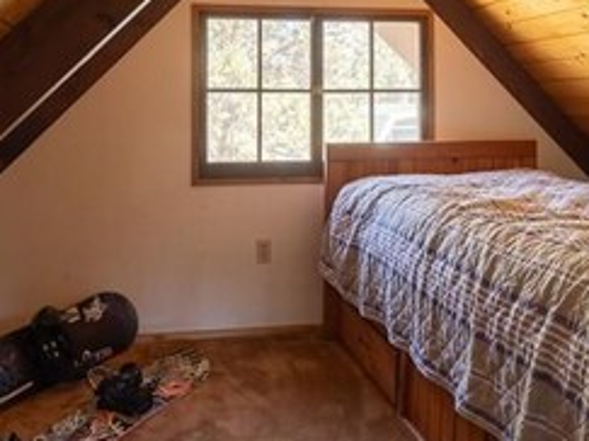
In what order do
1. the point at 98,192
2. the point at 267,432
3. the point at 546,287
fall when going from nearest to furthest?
the point at 546,287
the point at 267,432
the point at 98,192

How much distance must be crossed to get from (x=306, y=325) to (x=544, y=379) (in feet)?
6.87

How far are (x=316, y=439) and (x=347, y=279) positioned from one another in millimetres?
742

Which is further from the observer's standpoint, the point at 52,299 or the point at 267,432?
the point at 52,299

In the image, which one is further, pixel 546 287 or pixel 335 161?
pixel 335 161

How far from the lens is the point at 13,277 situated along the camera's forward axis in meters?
3.13

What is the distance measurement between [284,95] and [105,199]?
1.05m

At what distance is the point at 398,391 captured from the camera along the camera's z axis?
8.44 ft

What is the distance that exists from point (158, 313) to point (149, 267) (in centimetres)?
24

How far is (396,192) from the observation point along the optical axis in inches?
107

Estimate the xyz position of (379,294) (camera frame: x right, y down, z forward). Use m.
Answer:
(0.32, 0.26, 2.54)

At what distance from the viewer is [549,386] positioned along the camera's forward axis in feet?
4.86

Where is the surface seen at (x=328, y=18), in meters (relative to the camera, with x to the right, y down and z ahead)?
(0.18, -1.07, 3.29)

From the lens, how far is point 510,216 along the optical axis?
211 cm

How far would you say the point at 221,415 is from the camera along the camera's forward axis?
261cm

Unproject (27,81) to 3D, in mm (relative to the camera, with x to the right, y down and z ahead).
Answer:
(-686, -362, 1600)

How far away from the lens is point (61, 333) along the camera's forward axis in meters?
2.87

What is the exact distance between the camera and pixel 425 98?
347 cm

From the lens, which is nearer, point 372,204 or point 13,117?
point 13,117

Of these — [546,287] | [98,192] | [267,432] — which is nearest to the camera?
[546,287]

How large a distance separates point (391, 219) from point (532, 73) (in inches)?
58.3

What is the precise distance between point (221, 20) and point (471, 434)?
220cm

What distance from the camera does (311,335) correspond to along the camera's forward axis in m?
3.49
